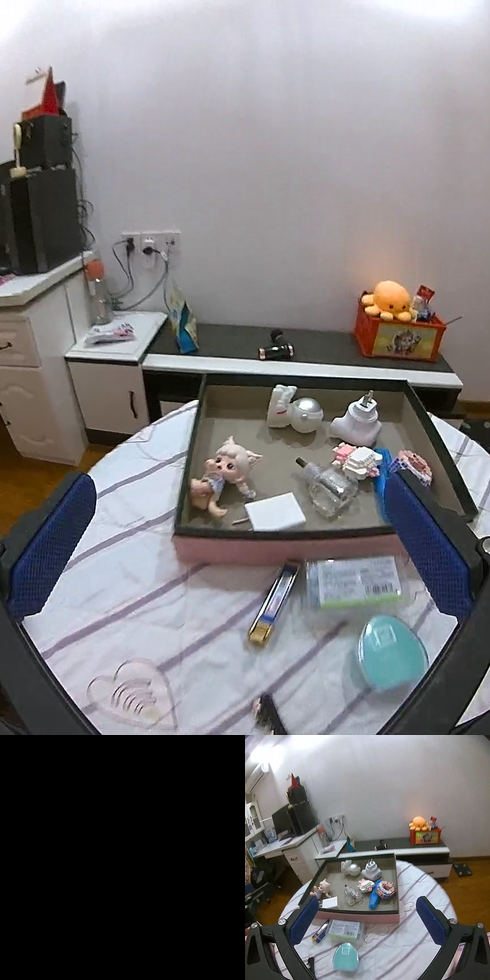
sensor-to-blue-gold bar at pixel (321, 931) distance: 24cm.
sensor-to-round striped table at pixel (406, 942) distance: 19cm.
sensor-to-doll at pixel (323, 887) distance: 34cm.
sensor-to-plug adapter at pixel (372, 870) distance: 36cm.
